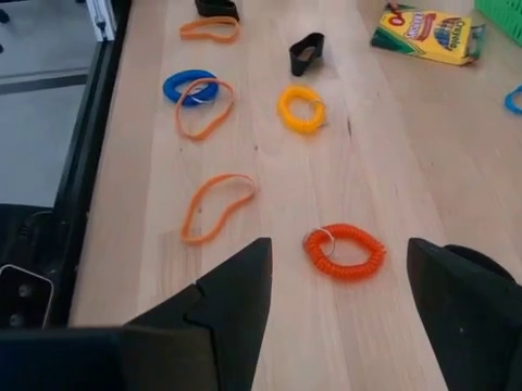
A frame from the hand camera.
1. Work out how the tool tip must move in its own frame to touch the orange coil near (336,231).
Right by 0.8 cm, then down by 6.6 cm, then forward by 14.7 cm.
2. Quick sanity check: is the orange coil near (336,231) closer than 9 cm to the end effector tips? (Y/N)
N.
